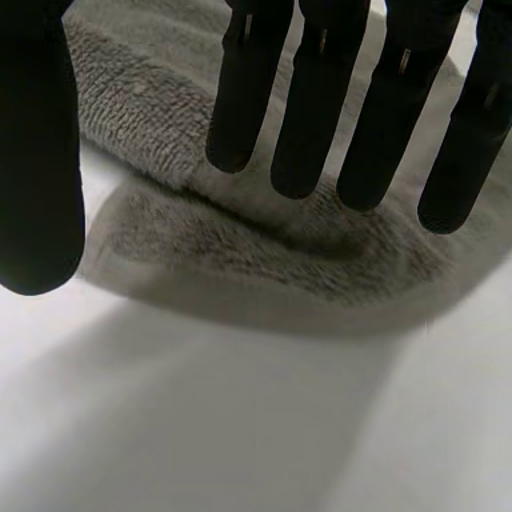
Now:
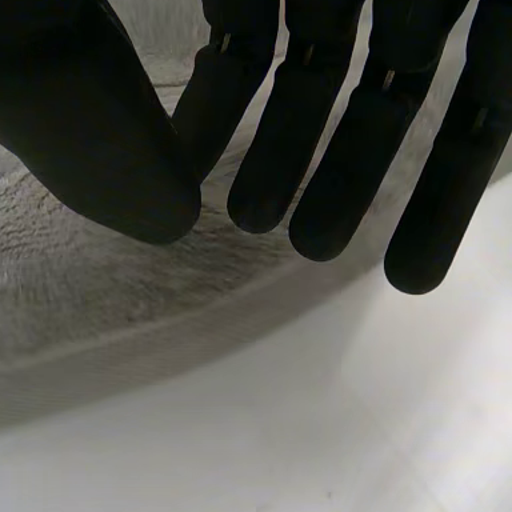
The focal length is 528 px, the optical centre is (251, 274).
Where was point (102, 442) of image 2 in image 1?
out of view
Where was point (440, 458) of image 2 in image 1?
out of view
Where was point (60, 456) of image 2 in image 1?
out of view
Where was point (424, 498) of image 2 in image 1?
out of view
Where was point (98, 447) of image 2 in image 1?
out of view
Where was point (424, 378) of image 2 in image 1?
out of view
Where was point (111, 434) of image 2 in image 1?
out of view
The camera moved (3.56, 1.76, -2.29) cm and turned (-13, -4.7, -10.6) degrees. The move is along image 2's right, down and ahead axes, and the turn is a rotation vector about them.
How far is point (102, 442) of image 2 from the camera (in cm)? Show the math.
Same point in image 1: out of view, so can't triangulate
Depth: about 15.6 cm
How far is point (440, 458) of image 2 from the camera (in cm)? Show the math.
Same point in image 1: out of view, so can't triangulate
Depth: about 18.9 cm
